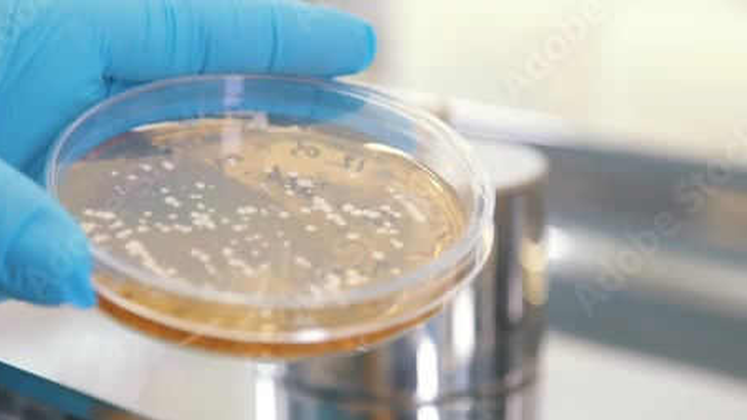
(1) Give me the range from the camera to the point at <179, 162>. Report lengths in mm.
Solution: around 334 mm
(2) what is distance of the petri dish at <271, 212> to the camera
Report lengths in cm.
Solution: around 32.1 cm
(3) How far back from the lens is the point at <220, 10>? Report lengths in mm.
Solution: around 372 mm
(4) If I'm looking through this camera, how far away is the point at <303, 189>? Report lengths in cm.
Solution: around 32.9 cm
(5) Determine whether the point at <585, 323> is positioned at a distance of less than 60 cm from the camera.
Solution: yep
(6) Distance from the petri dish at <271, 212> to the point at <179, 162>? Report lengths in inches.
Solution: around 1.1 in
